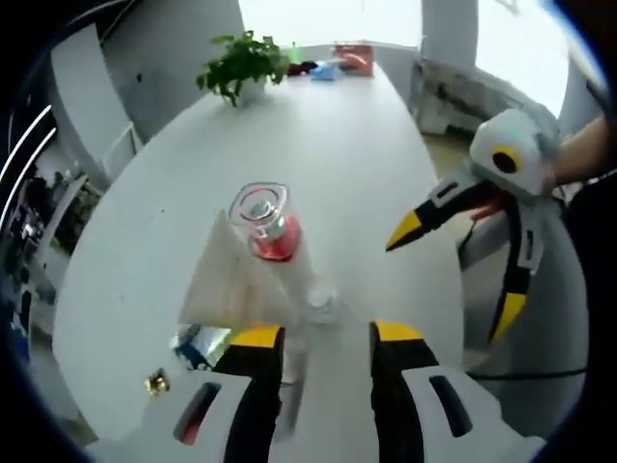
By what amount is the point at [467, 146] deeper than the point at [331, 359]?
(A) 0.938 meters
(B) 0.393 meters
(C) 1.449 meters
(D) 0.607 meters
C
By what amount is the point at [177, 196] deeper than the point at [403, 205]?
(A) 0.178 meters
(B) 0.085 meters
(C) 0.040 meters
B
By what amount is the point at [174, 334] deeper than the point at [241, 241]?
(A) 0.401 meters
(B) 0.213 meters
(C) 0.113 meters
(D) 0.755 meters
C
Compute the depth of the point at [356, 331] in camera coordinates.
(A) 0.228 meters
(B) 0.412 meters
A
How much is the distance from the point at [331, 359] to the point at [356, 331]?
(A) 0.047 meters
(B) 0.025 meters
A
